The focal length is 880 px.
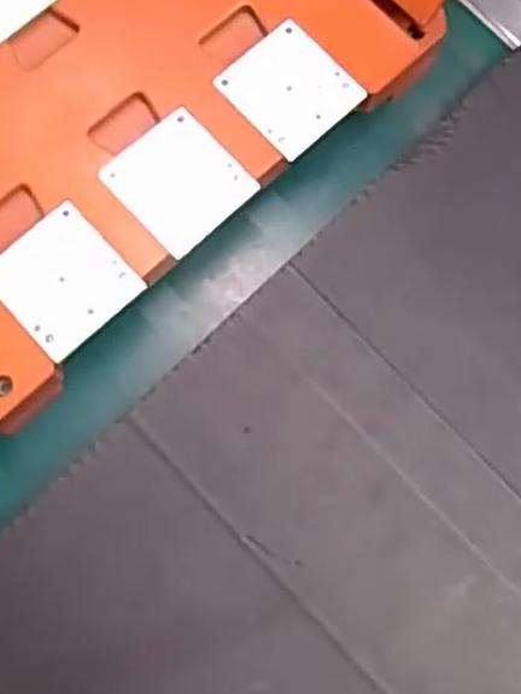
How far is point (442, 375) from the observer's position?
0.362 m

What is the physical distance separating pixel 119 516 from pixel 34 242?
0.366ft

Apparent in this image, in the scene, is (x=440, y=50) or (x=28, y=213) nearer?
(x=28, y=213)

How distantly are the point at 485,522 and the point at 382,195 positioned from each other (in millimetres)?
140

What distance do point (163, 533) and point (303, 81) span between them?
0.620 ft

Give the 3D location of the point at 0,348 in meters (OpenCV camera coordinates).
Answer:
(-0.097, 0.000, 0.331)

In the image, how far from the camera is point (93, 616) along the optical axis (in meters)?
0.346

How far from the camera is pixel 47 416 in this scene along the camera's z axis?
0.363 meters

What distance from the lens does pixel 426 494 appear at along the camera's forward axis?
14.03 inches

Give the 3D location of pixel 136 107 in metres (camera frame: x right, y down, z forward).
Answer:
(-0.051, -0.098, 0.350)

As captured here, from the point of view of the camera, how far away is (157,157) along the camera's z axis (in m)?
0.346

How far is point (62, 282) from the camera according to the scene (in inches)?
13.16

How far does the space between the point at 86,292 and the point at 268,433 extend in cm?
9.2

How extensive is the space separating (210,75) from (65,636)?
227mm

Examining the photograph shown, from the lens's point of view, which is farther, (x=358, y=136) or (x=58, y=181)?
(x=358, y=136)

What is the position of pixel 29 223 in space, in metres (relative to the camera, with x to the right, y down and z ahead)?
(-0.090, -0.049, 0.340)

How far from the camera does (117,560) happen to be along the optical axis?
0.349 m

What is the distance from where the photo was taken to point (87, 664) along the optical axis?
0.343 m

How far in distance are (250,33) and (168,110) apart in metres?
0.050

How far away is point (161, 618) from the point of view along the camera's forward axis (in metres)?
0.347
